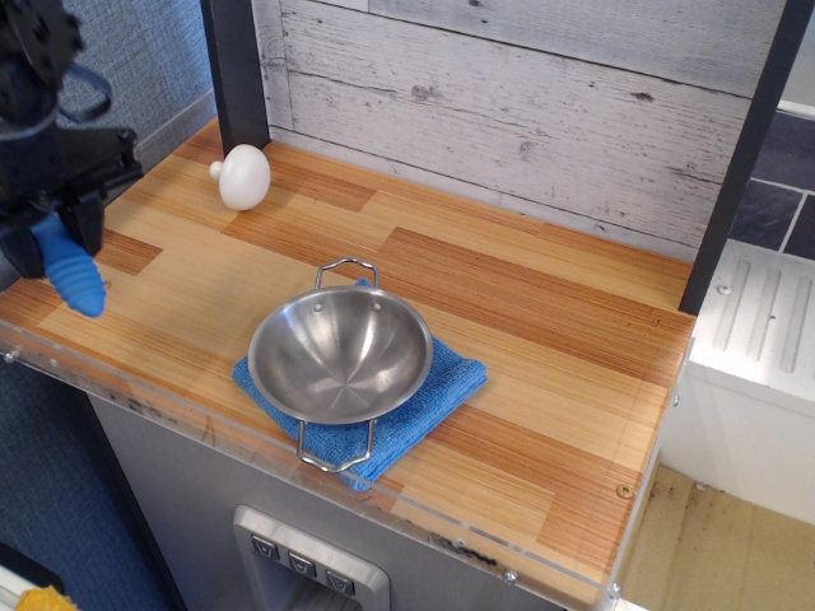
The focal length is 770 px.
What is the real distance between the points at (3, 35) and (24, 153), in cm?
5.6
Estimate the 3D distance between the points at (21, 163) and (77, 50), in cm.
5.5
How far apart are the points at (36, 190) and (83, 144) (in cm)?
3.4
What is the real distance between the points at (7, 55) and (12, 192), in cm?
7.7
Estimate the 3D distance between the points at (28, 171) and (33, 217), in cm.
3.8
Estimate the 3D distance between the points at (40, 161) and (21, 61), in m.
0.056
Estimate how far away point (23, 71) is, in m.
0.300
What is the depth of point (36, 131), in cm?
31.7
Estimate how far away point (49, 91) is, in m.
0.326
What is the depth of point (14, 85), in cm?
29.9
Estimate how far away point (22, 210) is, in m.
0.366
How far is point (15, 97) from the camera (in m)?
0.303
